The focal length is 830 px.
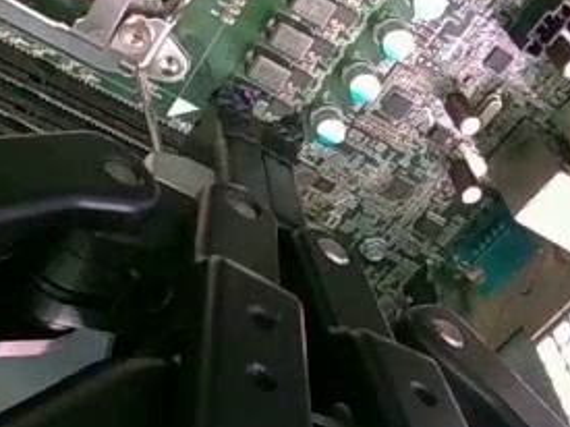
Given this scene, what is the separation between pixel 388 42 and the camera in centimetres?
20.7

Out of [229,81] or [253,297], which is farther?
[229,81]

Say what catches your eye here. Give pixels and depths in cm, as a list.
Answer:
- thin locking lever [148, 108]: 21.7 cm

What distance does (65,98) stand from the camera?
216 millimetres

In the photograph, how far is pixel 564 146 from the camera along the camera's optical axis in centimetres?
22.2

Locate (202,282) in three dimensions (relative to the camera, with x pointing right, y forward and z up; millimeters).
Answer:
(-10, 95, -8)

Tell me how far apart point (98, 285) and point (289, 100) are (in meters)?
0.125

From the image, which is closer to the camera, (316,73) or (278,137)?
(278,137)

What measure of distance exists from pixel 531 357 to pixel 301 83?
0.095 meters

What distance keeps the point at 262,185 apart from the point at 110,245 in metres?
0.036

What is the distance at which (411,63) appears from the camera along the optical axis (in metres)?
0.220

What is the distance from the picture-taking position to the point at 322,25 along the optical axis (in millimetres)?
206

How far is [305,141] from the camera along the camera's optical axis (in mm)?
231

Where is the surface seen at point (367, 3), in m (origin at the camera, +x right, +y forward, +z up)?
(0.020, 0.209, 0.053)

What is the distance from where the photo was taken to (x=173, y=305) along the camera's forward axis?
0.101m

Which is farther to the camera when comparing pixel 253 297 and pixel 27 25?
pixel 27 25

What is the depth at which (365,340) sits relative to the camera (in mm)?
101

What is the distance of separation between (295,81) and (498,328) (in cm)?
9.1
